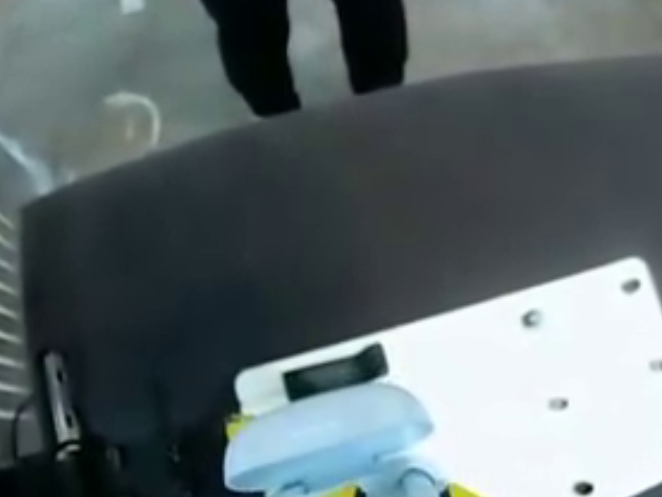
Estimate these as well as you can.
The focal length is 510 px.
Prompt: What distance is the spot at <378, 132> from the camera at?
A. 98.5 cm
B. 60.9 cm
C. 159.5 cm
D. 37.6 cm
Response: D

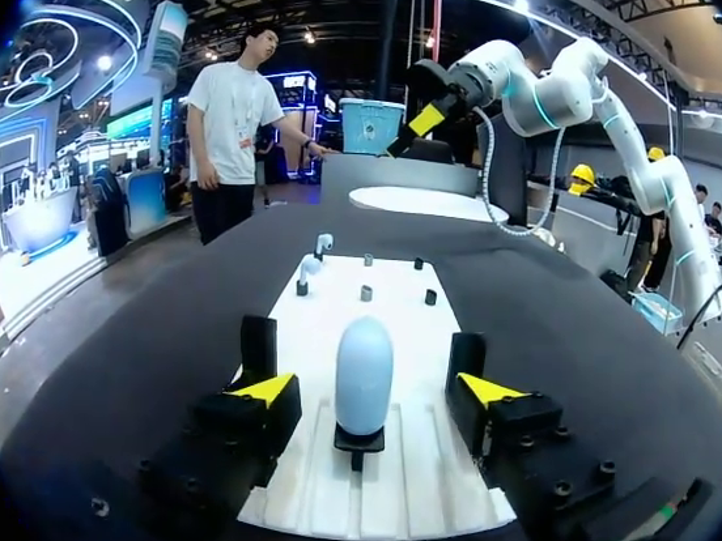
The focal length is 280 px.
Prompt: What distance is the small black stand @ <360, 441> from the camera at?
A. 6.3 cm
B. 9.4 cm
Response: B

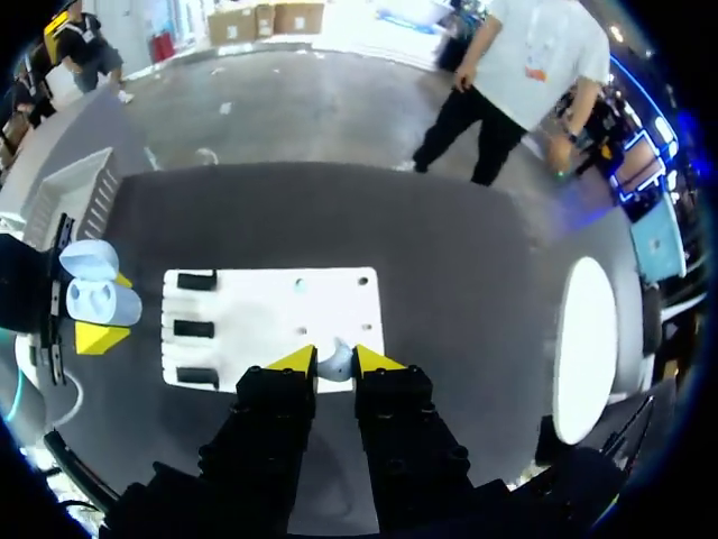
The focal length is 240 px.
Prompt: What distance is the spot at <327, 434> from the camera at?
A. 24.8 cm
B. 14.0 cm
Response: A

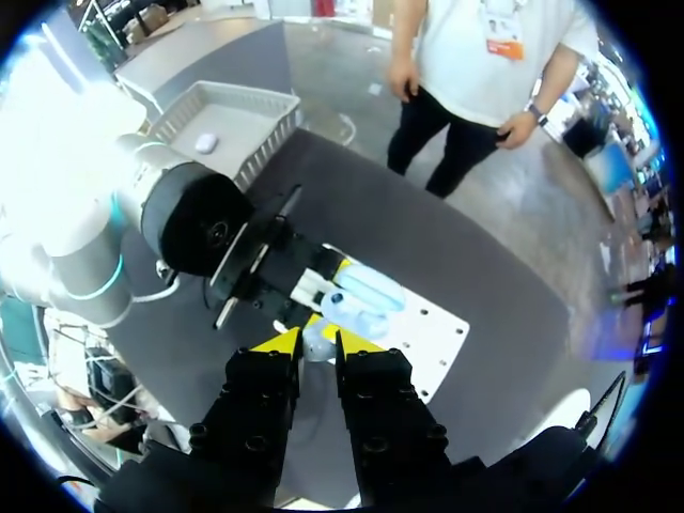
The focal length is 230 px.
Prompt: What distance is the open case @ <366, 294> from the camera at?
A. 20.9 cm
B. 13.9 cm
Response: B

